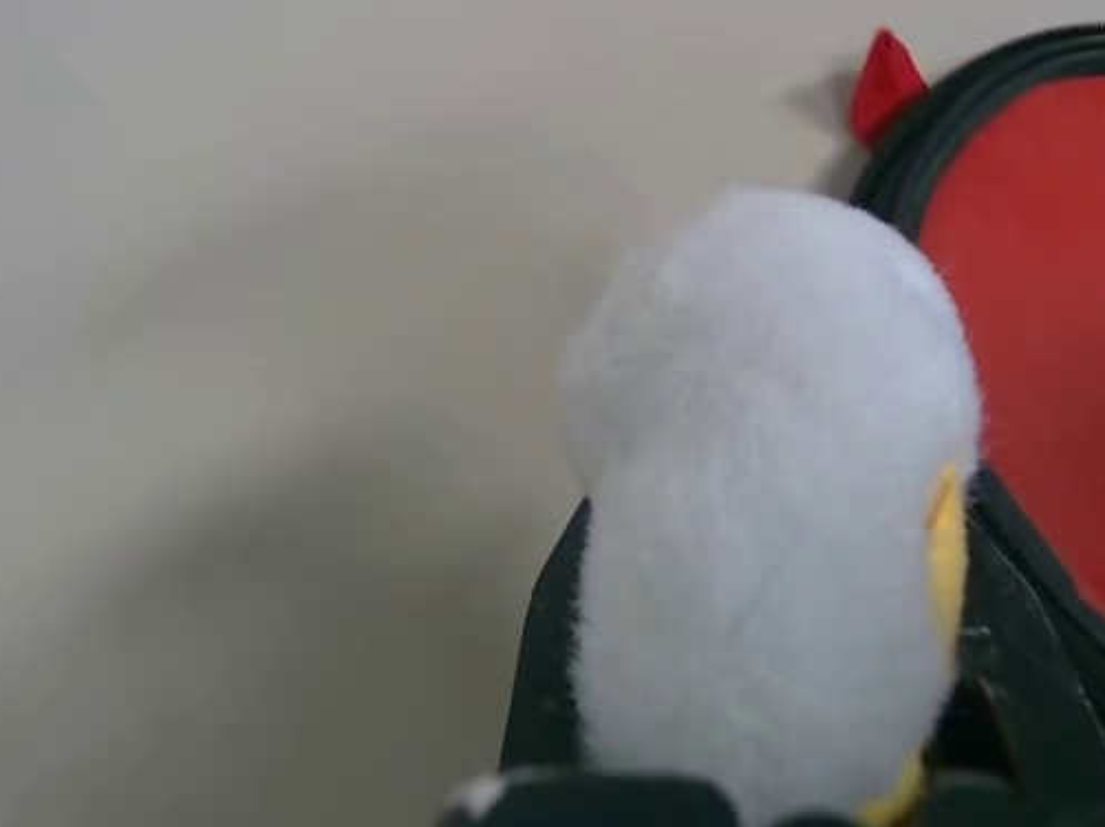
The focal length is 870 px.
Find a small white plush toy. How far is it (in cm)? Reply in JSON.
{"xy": [773, 380], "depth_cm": 6.6}
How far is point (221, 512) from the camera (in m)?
0.141
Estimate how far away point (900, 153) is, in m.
0.178
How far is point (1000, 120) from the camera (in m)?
0.188
